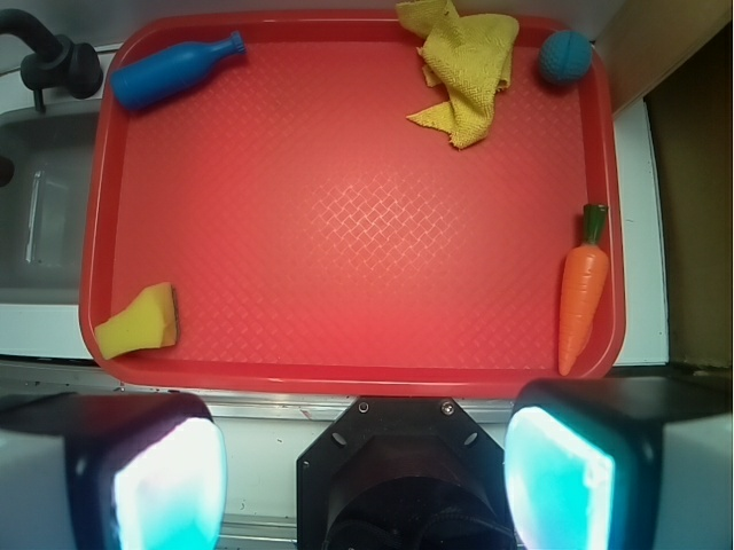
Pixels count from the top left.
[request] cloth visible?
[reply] Yes
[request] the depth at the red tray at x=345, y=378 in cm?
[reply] 27.1
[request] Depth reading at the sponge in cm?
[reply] 27.0
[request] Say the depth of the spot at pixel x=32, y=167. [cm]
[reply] 31.5
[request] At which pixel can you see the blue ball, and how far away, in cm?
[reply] x=564, y=55, 26.7 cm
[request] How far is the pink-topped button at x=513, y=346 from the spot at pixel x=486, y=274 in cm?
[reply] Pink-topped button not visible
